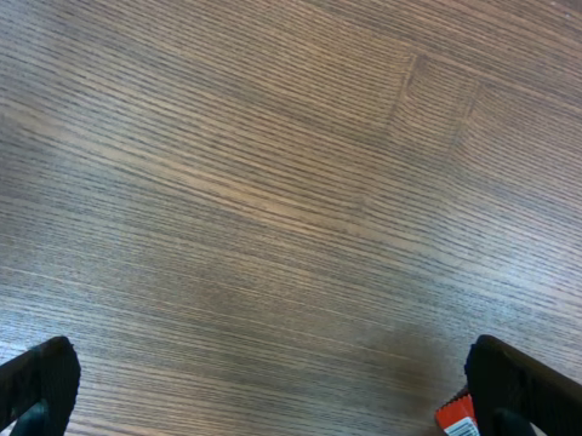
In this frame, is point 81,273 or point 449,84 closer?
point 81,273

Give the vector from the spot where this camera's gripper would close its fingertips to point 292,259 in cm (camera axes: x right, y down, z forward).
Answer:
(0.5, -1.3, 10.0)

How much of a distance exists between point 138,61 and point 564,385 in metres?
0.18

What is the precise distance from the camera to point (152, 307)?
0.18m

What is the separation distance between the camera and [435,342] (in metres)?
0.22

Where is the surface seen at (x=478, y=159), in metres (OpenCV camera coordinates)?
(0.097, -0.031, 0.207)

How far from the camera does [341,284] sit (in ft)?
0.66

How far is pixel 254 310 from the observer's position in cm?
19.5

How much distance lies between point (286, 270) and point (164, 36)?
0.12 m

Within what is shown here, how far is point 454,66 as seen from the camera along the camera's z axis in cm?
19.8

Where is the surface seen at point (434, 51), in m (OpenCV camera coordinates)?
(0.070, -0.082, 0.196)

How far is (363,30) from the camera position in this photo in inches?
7.39

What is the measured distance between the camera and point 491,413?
8.7cm

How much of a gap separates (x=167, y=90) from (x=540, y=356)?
0.25m

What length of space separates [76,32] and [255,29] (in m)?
0.08

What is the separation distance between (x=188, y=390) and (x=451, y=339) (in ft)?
0.47

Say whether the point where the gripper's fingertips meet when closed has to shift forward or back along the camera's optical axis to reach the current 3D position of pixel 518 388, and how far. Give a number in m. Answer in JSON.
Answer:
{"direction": "back", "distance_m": 0.017}

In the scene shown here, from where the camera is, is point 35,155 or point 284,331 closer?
point 35,155

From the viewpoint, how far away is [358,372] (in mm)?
210

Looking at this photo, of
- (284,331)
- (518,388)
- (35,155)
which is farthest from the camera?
(284,331)

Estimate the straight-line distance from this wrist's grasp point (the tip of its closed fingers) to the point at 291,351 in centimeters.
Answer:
11.2

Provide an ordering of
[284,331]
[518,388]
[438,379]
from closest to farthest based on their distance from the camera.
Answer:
[518,388]
[284,331]
[438,379]

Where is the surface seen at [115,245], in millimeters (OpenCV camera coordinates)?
(-81, 13, 178)

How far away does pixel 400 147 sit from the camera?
0.651 ft

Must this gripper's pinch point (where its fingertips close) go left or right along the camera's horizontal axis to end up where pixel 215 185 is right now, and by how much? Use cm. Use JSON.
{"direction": "left", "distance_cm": 3.1}

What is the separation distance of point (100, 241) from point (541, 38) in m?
0.24
